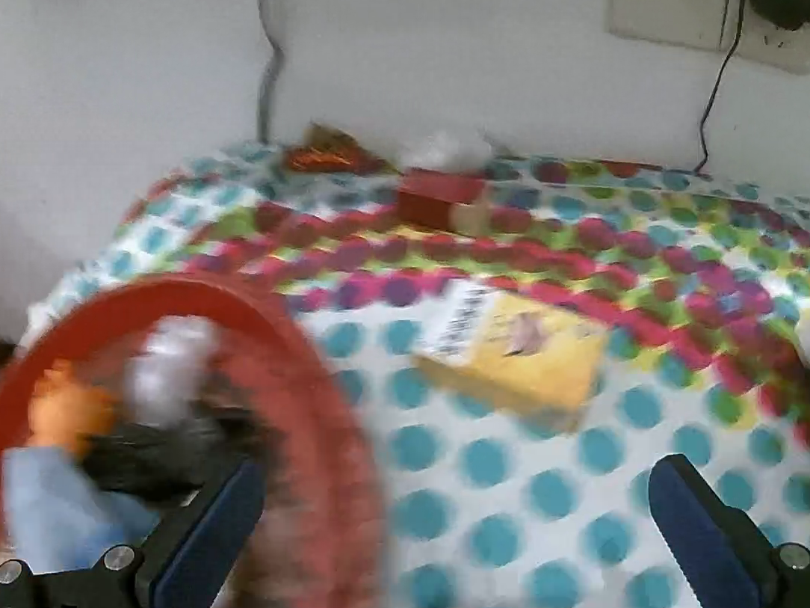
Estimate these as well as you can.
Prompt: Is the yellow box @ x=522, y=355 found to the left or right of the orange toy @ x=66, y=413 in this wrist-cam image?
Response: Right

Prompt: Is the yellow box @ x=522, y=355 over 3 cm wide? True or false?
Response: True

